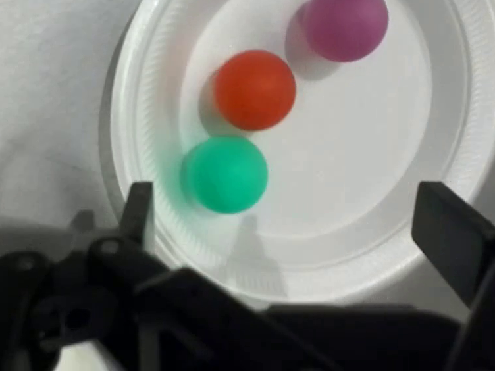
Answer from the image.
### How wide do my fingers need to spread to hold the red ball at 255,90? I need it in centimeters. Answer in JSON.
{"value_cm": 4}

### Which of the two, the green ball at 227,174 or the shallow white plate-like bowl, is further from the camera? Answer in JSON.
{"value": "shallow white plate-like bowl"}

